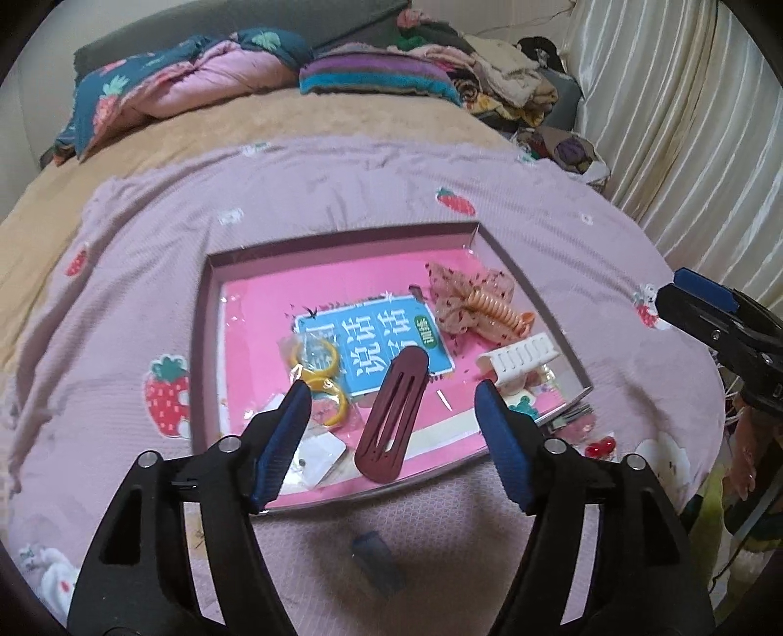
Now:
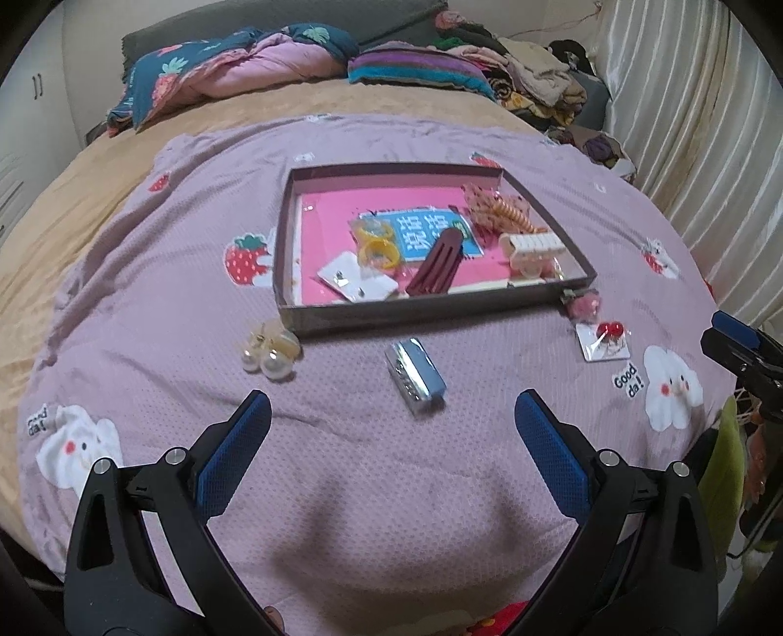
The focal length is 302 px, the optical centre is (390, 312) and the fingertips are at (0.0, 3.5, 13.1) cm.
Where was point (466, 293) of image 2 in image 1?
[432, 467]
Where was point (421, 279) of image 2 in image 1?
[373, 435]
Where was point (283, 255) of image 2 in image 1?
[202, 398]
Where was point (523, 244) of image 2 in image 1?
[507, 367]
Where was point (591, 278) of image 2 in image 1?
[587, 392]
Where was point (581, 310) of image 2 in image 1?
[570, 435]
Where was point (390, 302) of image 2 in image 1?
[333, 493]
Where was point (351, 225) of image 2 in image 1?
[283, 350]
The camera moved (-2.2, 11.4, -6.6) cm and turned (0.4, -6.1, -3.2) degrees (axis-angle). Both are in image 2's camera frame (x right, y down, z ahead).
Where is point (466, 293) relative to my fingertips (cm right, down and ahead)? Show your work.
Match in image 1: (432, 467)
Lens distortion: too large to triangulate
Depth by eye ≈ 22.2 cm
Right of the camera = (x - centre x) * depth / focal length = (466 - 390) * 22.2 / 302 = 5.6 cm
Down from the camera = (y - centre y) * depth / focal length = (293 - 312) * 22.2 / 302 = -1.4 cm
Offset = (right, down, depth) - fingertips = (5.6, -1.4, 22.2) - (0.0, 3.5, 13.1) = (5.6, -4.9, 9.1) cm
Between the fingers? no
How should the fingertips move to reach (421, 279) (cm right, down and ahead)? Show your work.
Match in image 1: (373, 435)
Lens distortion: small
With the camera's turn undone = (373, 435) rotated by (-0.4, 6.1, 3.2) degrees = (398, 437)
Shift in y = 437 - 279 = 158 px
Pixels from centre = 437 - 312 = 125 px
Depth = (focal length * move down - pixels from centre * move ahead) / shift = (302 * 11.4 - 125 * (-6.6)) / 158 = (3442.8 - (-825)) / 158 = 4267.8 / 158 = 27.0 cm
Right of the camera = (x - centre x) * depth / focal length = (421 - 390) * 27.0 / 302 = 2.8 cm
Down from the camera = (y - centre y) * depth / focal length = (279 - 312) * 27.0 / 302 = -3.0 cm
Offset = (right, down, depth) - fingertips = (2.8, -3.0, 27.0) - (0.0, 3.5, 13.1) = (2.8, -6.5, 13.9) cm
Between the fingers? no
